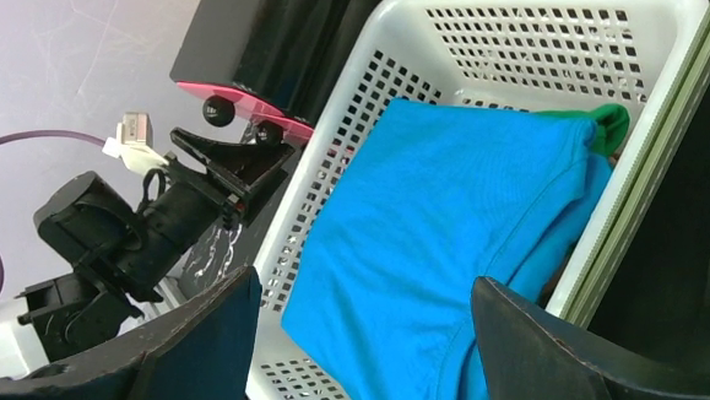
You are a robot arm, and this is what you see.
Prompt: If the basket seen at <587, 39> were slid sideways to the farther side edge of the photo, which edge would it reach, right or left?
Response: Left

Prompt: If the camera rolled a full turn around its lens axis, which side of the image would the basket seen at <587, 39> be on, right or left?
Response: Right

